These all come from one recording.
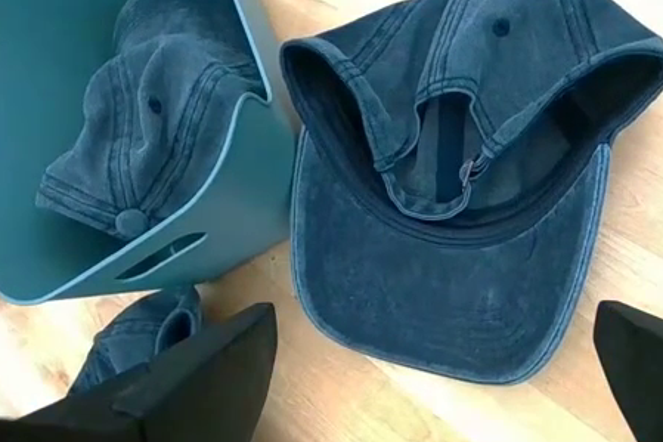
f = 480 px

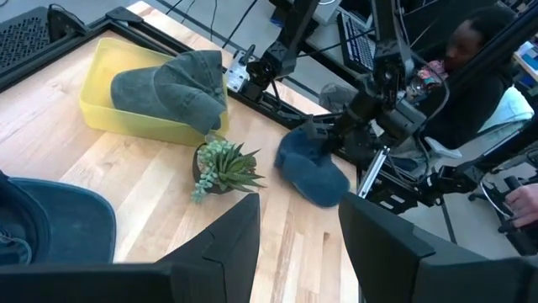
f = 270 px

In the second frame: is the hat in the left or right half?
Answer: left
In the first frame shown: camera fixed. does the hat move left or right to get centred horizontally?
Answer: left
